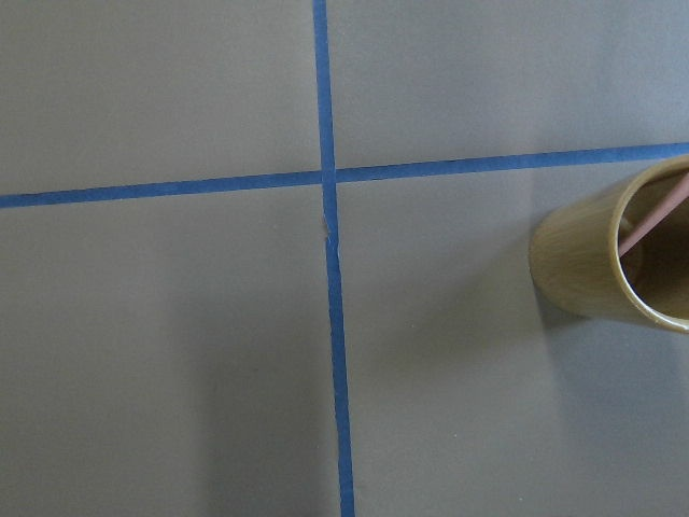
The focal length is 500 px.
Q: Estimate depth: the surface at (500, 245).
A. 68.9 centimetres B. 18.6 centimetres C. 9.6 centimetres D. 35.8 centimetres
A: D.
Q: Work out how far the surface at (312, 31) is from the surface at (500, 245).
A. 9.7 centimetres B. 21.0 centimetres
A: B.
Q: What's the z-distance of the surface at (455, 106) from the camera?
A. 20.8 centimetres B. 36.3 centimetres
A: B.
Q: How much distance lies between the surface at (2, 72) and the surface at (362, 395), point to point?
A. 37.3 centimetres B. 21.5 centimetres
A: A.
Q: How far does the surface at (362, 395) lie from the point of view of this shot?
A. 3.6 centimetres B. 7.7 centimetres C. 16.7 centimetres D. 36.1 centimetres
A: D.
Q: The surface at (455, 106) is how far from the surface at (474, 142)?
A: 3.0 centimetres.
